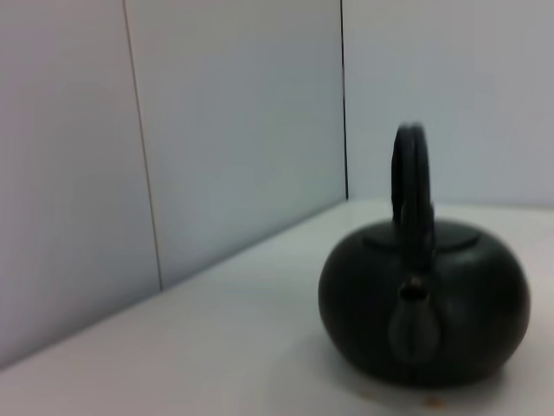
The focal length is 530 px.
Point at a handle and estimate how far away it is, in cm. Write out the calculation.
Location: (412, 207)
Edge pixels: (406, 125), (417, 269)
Apparent span = √((417 - 406)² + (269 - 125)²) = 144 px
Actual span ≈ 9.0 cm
Depth = focal length · actual span / apparent span = 530 · 9.0 / 144 = 33.1 cm
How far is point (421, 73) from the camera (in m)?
0.747
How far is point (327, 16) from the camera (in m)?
0.754
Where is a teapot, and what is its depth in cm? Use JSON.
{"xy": [424, 295], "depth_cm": 25.9}
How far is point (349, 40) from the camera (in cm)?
78.9
